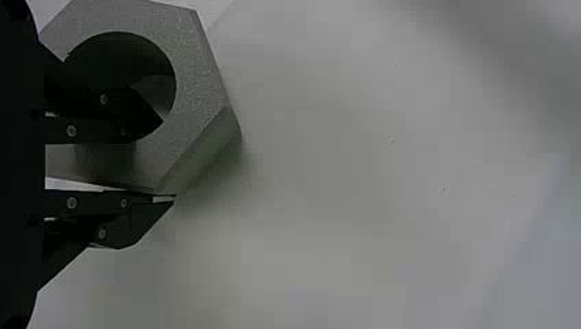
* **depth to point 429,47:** 0.215 meters
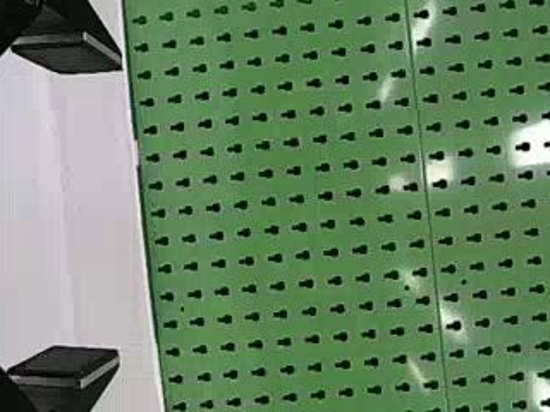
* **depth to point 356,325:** 0.641 meters
